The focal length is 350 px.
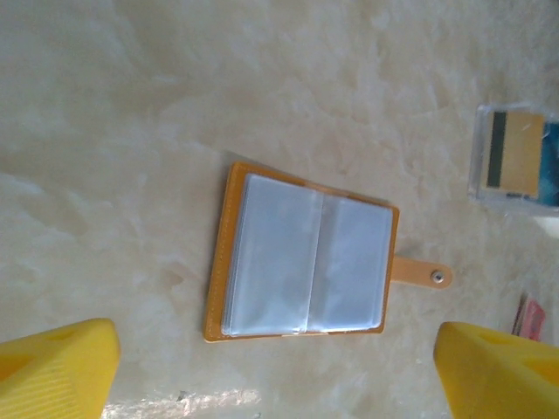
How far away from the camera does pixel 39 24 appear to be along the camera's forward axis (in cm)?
15.2

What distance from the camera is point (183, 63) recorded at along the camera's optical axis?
19.0cm

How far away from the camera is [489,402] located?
0.071 metres

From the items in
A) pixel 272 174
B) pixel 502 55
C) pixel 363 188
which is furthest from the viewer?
pixel 502 55

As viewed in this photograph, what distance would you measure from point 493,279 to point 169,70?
0.416m

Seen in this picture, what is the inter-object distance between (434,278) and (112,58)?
281 mm

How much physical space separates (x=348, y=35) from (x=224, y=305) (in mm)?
218

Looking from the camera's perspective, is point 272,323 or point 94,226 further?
point 272,323

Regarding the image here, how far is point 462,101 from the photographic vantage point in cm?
35.8

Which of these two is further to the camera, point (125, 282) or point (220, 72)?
point (220, 72)

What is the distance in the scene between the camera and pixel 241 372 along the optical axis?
8.37 inches

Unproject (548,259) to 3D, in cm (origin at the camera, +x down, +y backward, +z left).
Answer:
(7.0, -50.5, -40.9)

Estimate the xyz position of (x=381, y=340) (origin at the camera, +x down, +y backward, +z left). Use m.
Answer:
(0.108, -0.288, -0.091)

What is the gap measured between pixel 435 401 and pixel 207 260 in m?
0.289

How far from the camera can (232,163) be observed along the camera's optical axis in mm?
204

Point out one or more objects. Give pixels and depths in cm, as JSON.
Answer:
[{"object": "card holder", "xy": [306, 262], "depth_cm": 22.9}]

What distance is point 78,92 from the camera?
0.528 ft

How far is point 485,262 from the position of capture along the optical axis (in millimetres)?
392
